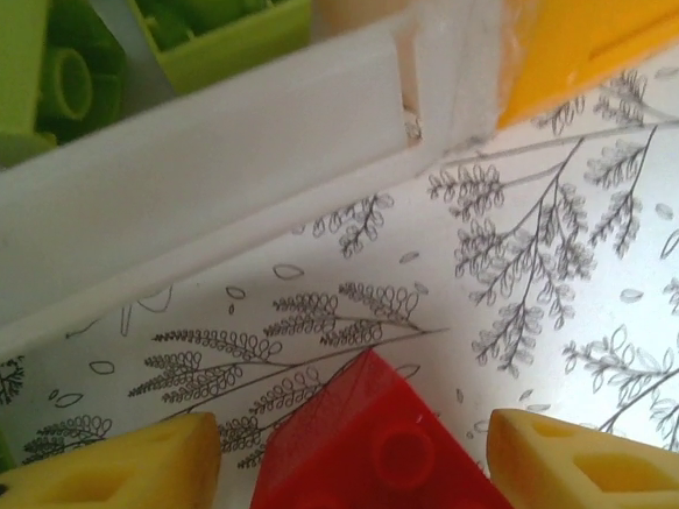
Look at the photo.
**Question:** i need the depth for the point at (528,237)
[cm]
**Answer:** 11.3

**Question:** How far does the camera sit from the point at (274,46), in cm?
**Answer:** 9.5

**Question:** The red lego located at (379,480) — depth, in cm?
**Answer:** 6.7

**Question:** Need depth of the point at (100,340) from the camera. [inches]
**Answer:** 4.1

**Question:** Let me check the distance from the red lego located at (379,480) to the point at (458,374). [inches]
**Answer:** 1.9

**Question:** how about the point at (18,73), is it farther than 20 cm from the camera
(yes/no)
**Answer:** no

